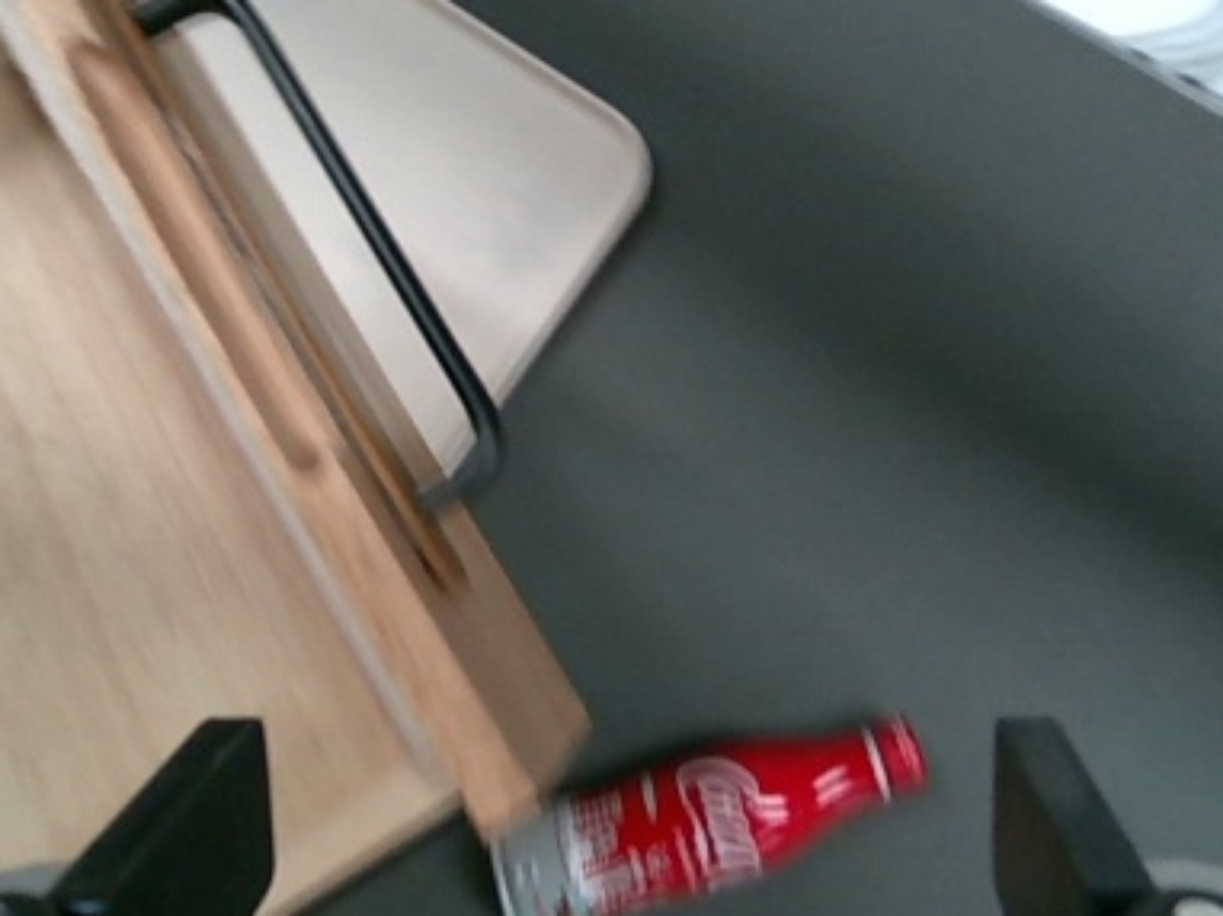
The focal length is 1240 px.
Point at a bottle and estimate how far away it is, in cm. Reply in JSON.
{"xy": [705, 821], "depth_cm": 52.7}
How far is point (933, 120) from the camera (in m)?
0.62
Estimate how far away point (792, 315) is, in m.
0.61
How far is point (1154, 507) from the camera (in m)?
0.59
